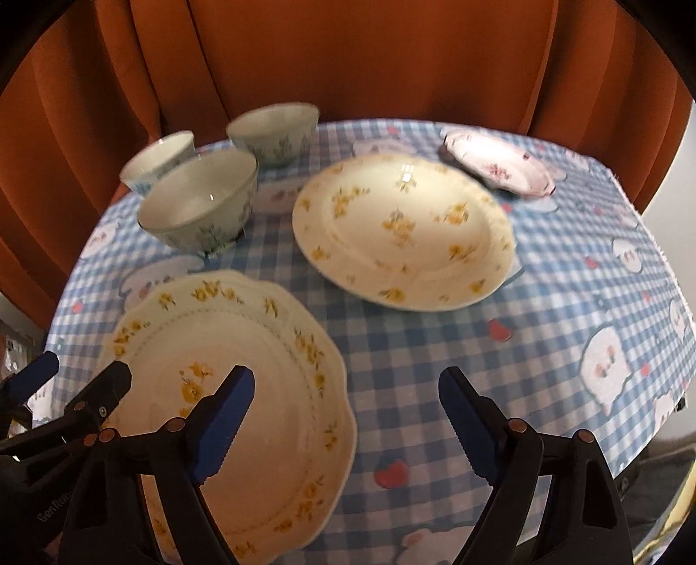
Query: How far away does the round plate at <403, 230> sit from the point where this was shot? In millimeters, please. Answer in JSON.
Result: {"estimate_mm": 250}
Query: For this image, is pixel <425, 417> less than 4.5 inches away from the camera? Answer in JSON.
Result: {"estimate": false}
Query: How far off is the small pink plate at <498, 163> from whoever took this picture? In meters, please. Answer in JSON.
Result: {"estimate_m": 0.335}
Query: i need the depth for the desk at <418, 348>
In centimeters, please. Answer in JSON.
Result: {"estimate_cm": 19.6}
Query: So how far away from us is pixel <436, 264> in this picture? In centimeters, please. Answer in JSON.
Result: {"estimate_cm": 22.4}
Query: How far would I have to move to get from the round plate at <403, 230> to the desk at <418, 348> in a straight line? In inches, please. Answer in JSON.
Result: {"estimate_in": 4.6}
